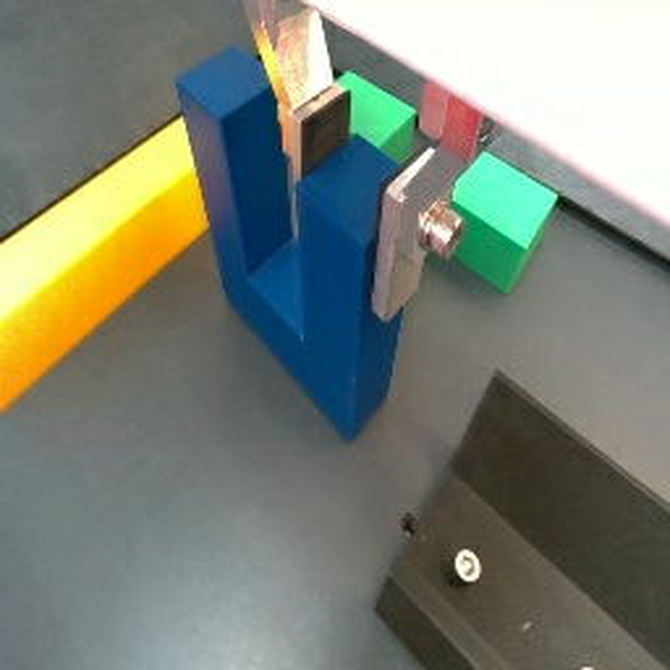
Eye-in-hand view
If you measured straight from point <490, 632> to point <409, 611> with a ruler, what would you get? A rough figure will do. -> 5 cm
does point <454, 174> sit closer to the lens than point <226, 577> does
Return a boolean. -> True
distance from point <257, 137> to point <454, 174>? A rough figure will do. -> 10 cm
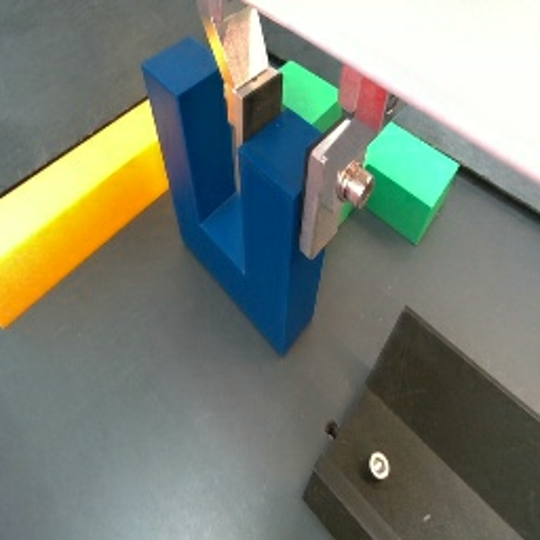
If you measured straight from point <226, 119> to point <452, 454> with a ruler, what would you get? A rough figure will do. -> 18 cm
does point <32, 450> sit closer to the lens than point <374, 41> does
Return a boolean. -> False
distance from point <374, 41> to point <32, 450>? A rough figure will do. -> 21 cm
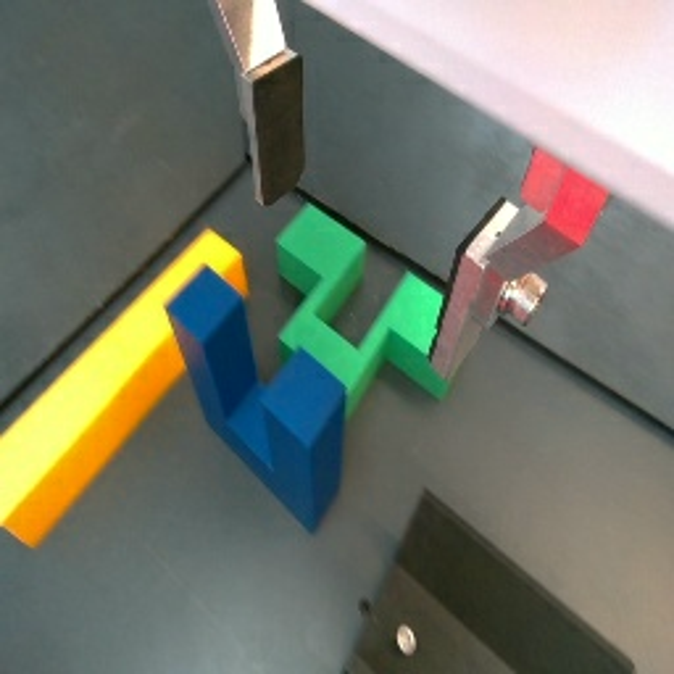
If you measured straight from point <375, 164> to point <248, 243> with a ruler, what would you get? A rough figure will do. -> 13 cm
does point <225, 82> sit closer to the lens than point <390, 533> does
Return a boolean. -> False
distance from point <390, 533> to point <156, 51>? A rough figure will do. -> 36 cm
